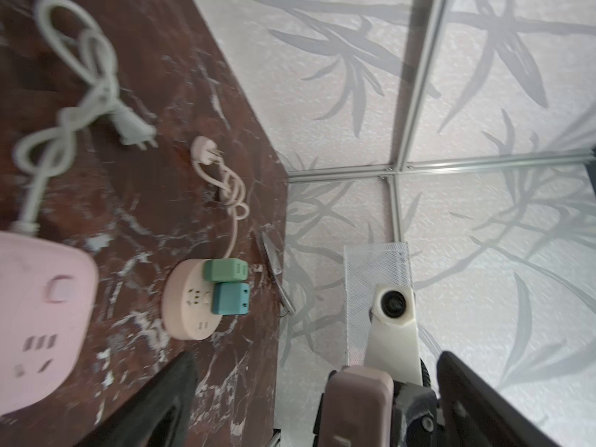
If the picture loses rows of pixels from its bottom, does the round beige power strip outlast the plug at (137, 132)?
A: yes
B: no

B

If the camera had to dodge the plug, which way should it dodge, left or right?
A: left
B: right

B

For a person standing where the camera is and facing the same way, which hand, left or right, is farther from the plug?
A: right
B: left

A

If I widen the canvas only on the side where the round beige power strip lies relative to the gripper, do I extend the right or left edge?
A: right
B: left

B

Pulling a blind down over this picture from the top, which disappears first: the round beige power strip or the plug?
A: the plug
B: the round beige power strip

A

